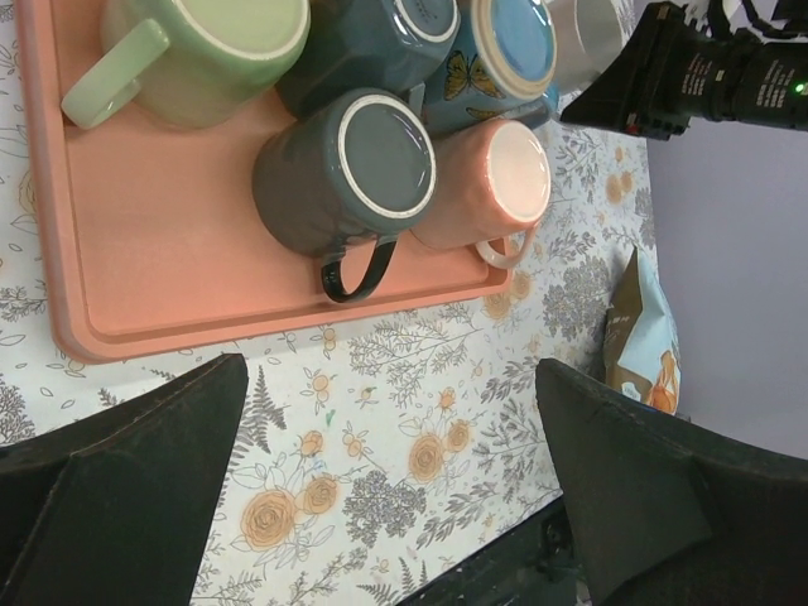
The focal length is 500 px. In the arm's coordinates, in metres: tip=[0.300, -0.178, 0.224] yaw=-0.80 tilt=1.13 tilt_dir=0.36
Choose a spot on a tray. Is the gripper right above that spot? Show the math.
Tray: at (164, 261)
Going straight down, the gripper lands at: (177, 360)
Gap right in the picture: about -0.016 m
Gap up in the picture: about 0.057 m
Picture right, in the arm's axes = (cos(yaw), sin(yaw)) = (cos(-0.80), sin(-0.80)) = (0.697, -0.717)
Picture up, in the arm's axes = (-sin(yaw), cos(yaw)) = (0.717, 0.697)
Move = gap right * picture right + gap up * picture up = -0.016 * (0.697, -0.717) + 0.057 * (0.717, 0.697) = (0.030, 0.051) m
Goal = tip + move = (0.300, -0.178) + (0.030, 0.051) = (0.330, -0.127) m
Length of the move = sqrt(0.030^2 + 0.051^2) = 0.059 m
Lined up (within 0.02 m)? 0.059 >= 0.02, so no
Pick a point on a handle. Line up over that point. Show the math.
Handle: at (107, 87)
Going straight down, the gripper lands at: (177, 360)
Gap right in the picture: about -0.059 m
Gap up in the picture: about 0.124 m
Picture right, in the arm's axes = (cos(yaw), sin(yaw)) = (cos(-0.80), sin(-0.80)) = (0.697, -0.717)
Picture up, in the arm's axes = (-sin(yaw), cos(yaw)) = (0.717, 0.697)
Move = gap right * picture right + gap up * picture up = -0.059 * (0.697, -0.717) + 0.124 * (0.717, 0.697) = (0.048, 0.129) m
Goal = tip + move = (0.300, -0.178) + (0.048, 0.129) = (0.348, -0.049) m
Length of the move = sqrt(0.048^2 + 0.129^2) = 0.138 m
Lined up before the move (within 0.02 m)? 0.138 >= 0.02, so no
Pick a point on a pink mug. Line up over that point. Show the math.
Pink mug: at (493, 192)
Going straight down, the gripper lands at: (177, 360)
Gap right in the picture: about 0.165 m
Gap up in the picture: about 0.115 m
Picture right, in the arm's axes = (cos(yaw), sin(yaw)) = (cos(-0.80), sin(-0.80)) = (0.697, -0.717)
Picture up, in the arm's axes = (-sin(yaw), cos(yaw)) = (0.717, 0.697)
Move = gap right * picture right + gap up * picture up = 0.165 * (0.697, -0.717) + 0.115 * (0.717, 0.697) = (0.197, -0.038) m
Goal = tip + move = (0.300, -0.178) + (0.197, -0.038) = (0.497, -0.216) m
Length of the move = sqrt(0.197^2 + (-0.038)^2) = 0.201 m
Lined up before the move (within 0.02 m)? 0.201 >= 0.02, so no
